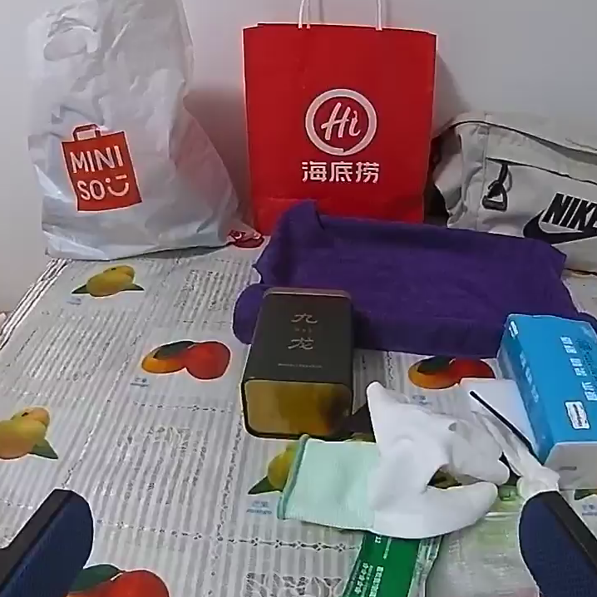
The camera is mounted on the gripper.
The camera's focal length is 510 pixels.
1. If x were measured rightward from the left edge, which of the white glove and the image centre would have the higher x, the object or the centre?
The object
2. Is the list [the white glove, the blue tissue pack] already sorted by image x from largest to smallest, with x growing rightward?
No
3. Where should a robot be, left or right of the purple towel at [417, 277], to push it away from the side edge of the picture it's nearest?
Right
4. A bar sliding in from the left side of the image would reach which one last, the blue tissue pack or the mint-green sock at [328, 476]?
The blue tissue pack
